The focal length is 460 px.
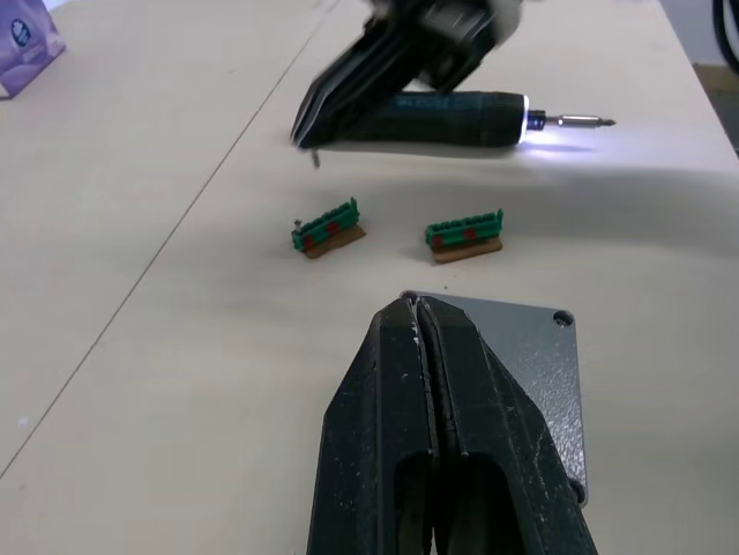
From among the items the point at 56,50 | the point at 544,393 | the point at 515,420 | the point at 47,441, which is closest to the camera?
the point at 515,420

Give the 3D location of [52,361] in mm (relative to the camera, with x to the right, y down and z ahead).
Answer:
(-187, 53, 263)

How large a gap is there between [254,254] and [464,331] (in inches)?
9.71

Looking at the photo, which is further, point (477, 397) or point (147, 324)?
point (147, 324)

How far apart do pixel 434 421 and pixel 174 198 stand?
33.7 centimetres

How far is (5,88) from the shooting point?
466 millimetres

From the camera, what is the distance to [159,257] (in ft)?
1.015

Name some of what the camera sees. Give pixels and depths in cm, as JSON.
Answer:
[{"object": "lid", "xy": [522, 370], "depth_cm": 16.6}]

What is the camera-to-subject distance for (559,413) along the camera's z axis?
156 mm

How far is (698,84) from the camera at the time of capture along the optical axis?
1.307ft

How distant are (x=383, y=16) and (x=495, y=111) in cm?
14.9

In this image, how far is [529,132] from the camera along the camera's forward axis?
1.192ft

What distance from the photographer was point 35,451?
0.227m

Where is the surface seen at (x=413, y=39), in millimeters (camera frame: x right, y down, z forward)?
(19, -102, 197)

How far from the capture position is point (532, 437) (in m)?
0.060

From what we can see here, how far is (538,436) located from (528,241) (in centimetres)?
24.2

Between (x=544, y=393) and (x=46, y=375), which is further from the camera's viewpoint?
(x=46, y=375)

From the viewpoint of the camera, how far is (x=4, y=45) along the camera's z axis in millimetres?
464
